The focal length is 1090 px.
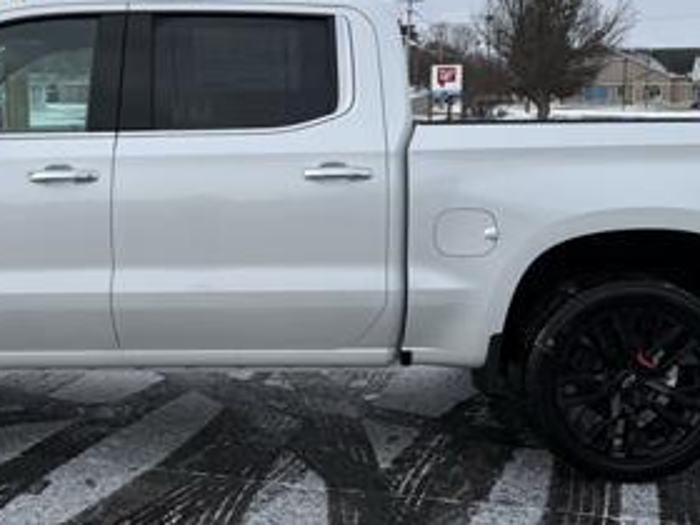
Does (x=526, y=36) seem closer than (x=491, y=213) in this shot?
No

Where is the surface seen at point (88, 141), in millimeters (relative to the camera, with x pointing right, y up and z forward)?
(-1024, 475, 4183)

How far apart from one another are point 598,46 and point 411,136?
51.4m

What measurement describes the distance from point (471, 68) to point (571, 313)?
6207 cm

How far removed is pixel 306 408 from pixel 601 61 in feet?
180

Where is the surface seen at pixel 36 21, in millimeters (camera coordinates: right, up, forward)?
(-1269, 979, 4275)

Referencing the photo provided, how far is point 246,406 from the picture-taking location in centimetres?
551

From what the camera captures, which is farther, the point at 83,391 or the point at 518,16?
the point at 518,16

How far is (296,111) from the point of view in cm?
434

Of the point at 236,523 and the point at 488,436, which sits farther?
the point at 488,436

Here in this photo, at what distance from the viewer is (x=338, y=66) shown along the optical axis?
14.5 ft

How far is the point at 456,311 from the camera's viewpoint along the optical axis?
4.42 m

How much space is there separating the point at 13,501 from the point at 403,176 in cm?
197

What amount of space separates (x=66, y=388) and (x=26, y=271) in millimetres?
1656

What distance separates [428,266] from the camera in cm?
438

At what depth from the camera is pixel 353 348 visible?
4.46m

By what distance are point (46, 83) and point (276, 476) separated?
1.87 metres

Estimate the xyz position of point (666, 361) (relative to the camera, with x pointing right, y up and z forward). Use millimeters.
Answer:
(1224, -381, 4516)

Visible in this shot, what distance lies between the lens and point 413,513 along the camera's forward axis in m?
4.25

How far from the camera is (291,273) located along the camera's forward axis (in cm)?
429

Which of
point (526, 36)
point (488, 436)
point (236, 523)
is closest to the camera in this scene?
point (236, 523)

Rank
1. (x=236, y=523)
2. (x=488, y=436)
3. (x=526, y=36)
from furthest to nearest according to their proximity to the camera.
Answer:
(x=526, y=36), (x=488, y=436), (x=236, y=523)

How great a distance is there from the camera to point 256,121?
4.31 m
